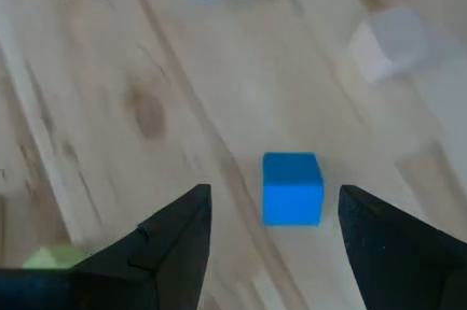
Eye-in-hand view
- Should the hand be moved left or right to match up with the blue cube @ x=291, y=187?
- Right.
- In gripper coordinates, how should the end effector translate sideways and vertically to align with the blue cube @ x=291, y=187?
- Right by 0.4 inches, down by 1.1 inches.
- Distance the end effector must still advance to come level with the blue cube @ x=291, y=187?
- 2.5 inches.
